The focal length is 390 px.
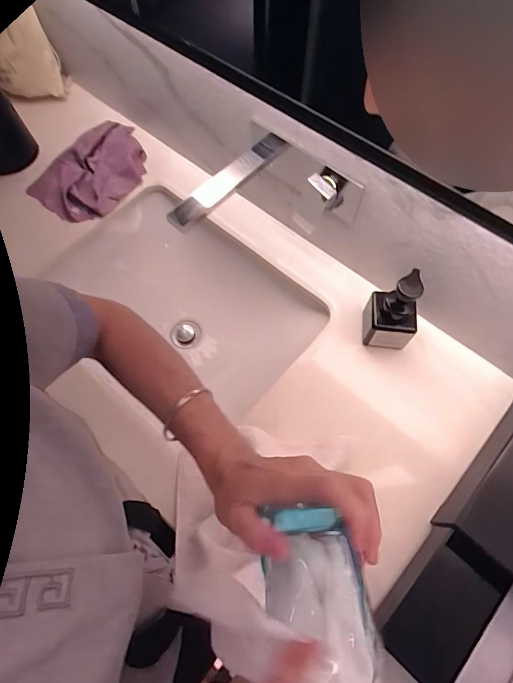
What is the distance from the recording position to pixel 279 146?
0.604m

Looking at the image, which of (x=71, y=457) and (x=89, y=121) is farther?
(x=89, y=121)

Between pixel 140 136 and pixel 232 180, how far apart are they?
392 mm

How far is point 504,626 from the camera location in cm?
45.9

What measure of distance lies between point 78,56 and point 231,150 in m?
0.452

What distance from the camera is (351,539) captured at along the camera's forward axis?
0.794 feet

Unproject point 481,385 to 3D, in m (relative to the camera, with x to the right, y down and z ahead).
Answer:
(0.357, 0.070, 0.617)

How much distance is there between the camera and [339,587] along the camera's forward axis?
23.9 centimetres

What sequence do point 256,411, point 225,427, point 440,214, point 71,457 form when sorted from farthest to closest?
point 256,411 > point 440,214 > point 225,427 > point 71,457

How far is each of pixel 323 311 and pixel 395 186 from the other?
252 millimetres

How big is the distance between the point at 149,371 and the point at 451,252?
16.56 inches

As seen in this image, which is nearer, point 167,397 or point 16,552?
point 16,552

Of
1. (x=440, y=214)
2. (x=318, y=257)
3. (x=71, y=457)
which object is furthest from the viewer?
(x=318, y=257)

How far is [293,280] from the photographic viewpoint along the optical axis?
2.373ft

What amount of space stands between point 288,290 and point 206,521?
16.72 inches

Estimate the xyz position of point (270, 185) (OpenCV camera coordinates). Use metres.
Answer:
(0.024, -0.272, 0.676)

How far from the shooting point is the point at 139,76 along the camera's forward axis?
74.0 centimetres

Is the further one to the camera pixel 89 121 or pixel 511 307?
pixel 89 121

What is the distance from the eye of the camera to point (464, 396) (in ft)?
2.072

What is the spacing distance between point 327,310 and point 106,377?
0.394 m

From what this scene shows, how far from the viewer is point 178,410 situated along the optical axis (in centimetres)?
36.2

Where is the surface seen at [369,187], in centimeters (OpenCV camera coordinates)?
(15.7, -21.4, 53.9)

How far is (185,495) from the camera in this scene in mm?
542
